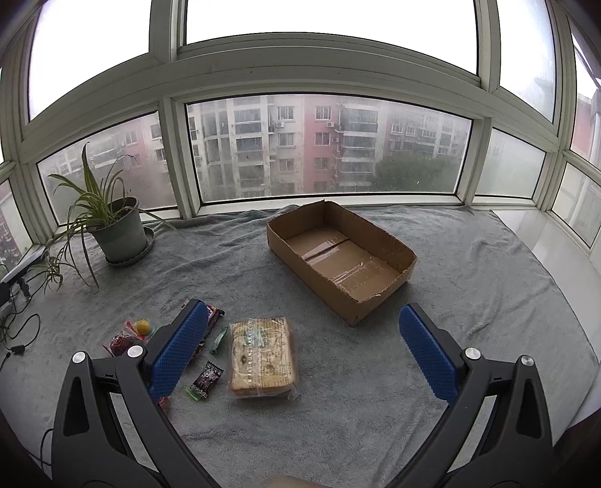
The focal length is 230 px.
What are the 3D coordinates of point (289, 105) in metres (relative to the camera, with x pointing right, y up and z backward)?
(-0.029, 0.306, -0.476)

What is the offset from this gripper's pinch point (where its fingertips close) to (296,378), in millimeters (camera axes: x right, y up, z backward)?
(-7, -133, -112)

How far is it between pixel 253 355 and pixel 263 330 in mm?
40

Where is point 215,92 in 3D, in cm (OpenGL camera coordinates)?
(-18.5, 30.9, -39.9)

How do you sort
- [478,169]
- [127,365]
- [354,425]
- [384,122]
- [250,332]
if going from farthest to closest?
[478,169] > [384,122] > [250,332] > [354,425] > [127,365]

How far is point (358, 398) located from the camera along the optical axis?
0.769 ft

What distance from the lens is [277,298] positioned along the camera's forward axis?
14.71 inches

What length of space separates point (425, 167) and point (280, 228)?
483 mm

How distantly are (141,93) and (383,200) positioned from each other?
68.4 centimetres

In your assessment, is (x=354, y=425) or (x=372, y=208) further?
(x=372, y=208)

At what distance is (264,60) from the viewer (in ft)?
1.156

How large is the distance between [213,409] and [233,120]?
56.1cm

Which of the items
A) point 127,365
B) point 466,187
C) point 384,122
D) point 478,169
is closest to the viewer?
point 127,365

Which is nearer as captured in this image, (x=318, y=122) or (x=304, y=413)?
(x=304, y=413)

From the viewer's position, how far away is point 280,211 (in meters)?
0.578

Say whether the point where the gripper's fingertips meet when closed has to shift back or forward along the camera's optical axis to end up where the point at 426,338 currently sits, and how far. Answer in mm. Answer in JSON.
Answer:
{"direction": "back", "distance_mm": 48}

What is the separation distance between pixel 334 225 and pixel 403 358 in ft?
1.079

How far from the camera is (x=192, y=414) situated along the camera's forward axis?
0.205 meters

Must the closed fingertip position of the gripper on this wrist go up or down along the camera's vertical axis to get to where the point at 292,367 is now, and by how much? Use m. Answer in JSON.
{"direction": "down", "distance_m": 0.120}

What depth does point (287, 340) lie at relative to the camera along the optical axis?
276 millimetres

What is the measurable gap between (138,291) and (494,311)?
69.5 cm

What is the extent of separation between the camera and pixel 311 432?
0.200 meters

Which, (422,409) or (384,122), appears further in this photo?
(384,122)

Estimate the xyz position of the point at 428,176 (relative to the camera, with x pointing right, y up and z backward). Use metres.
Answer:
(0.399, 0.189, -0.631)

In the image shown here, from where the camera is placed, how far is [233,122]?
19.02 inches

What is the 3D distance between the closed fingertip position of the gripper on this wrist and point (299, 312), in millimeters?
237

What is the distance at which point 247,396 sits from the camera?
22.2 centimetres
